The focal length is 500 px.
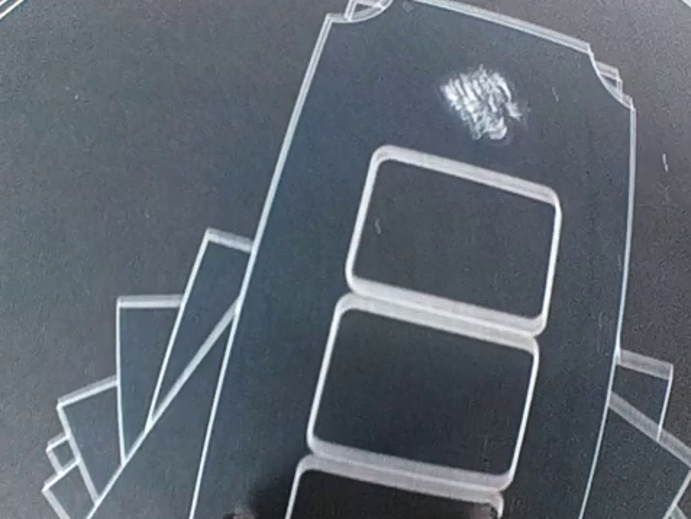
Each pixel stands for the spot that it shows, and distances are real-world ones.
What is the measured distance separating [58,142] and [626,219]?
148 mm

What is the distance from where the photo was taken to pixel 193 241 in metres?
0.11

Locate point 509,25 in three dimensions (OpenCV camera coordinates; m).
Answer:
(0.045, -0.066, 0.123)

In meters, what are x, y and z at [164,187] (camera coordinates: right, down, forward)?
(-0.043, -0.017, 0.111)

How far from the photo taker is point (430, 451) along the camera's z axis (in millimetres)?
98

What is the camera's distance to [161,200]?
0.362ft

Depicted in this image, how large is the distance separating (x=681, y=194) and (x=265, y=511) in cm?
13.1

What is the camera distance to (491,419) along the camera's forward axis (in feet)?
0.33

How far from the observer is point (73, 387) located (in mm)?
100

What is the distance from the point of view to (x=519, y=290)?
0.11 meters

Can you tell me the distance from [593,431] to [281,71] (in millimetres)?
114

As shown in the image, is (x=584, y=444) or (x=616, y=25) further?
(x=616, y=25)

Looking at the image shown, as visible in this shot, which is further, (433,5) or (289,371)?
(433,5)

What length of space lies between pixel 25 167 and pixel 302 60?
0.08 meters

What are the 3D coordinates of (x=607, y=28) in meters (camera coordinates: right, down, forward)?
(0.078, -0.071, 0.124)

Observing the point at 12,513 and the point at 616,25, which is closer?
the point at 12,513

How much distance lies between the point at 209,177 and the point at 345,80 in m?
0.04

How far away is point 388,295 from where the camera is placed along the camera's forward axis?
4.17 inches

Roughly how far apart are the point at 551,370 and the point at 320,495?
0.188ft

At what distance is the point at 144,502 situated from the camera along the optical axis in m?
0.10

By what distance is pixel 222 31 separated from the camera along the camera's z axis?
12.1 centimetres
